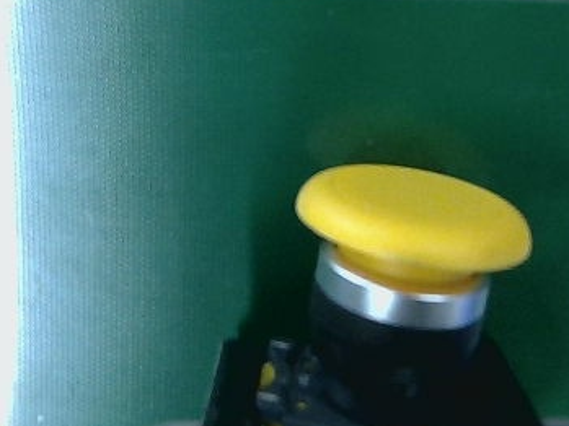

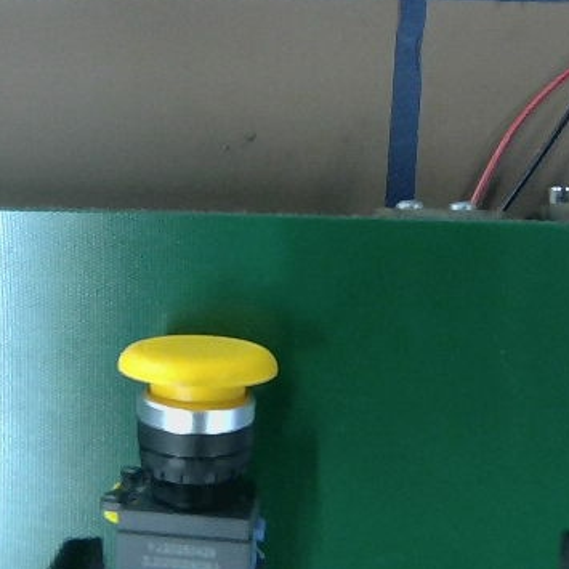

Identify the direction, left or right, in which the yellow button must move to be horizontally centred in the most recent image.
right
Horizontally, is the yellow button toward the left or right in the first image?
right
